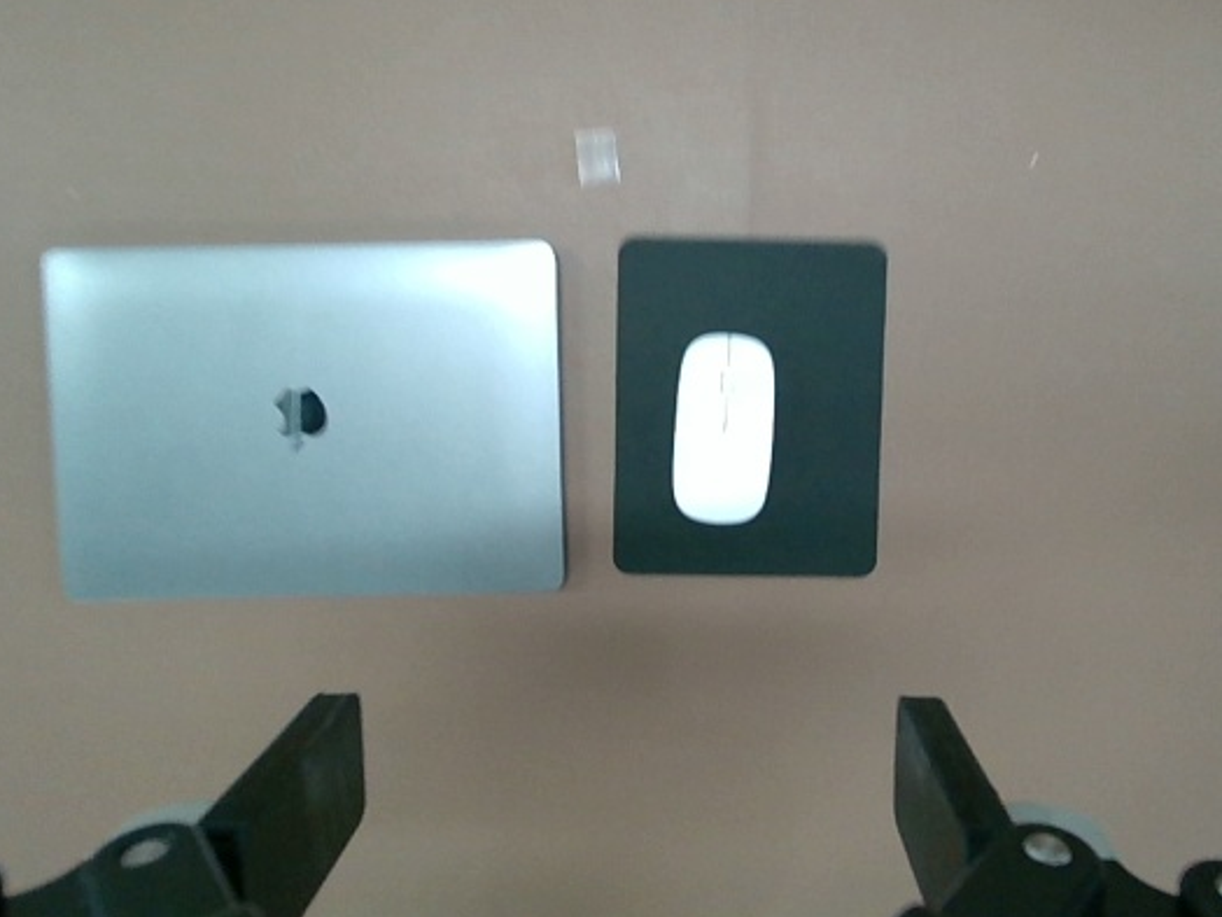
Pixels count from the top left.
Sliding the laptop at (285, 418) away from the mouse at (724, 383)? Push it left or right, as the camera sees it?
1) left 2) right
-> 1
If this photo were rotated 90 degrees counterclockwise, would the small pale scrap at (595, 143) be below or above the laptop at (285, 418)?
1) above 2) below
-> 1
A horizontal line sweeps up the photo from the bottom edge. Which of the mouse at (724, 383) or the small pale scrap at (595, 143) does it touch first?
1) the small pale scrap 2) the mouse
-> 2
